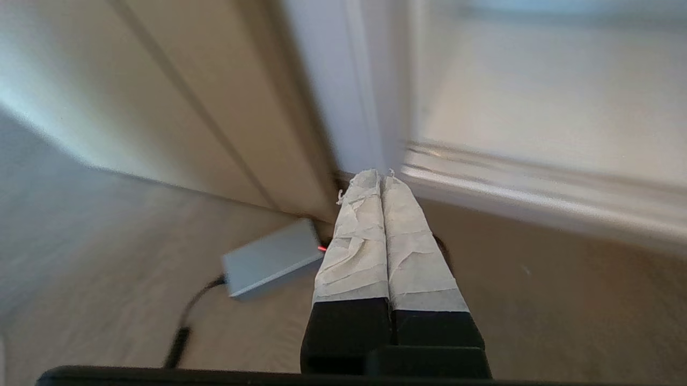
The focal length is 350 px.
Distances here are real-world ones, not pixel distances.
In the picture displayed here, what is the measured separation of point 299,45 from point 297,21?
42 mm

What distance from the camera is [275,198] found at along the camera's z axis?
775mm

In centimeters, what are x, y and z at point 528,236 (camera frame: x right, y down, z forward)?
(38.8, 8.3, 73.3)

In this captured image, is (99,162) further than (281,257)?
Yes

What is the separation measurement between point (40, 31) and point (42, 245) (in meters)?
0.70

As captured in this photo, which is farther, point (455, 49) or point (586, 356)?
point (455, 49)

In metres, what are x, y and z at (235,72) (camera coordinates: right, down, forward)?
(-0.135, -0.154, 0.432)

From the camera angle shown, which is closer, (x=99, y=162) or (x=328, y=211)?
(x=328, y=211)

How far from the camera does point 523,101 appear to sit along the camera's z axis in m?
0.81

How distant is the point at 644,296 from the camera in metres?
0.64

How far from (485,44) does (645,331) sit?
0.72 meters

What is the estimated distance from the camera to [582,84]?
2.631ft

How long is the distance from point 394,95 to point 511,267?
0.43 m

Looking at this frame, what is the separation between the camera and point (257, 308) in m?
0.76

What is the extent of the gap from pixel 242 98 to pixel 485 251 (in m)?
0.56

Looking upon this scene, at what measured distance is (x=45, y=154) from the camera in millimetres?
1137

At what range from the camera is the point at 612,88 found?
784 millimetres

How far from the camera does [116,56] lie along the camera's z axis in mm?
488

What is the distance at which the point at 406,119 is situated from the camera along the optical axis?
651 millimetres

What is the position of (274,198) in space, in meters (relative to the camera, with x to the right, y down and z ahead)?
(-0.152, 0.003, 0.768)

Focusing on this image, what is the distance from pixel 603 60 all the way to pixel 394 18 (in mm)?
678
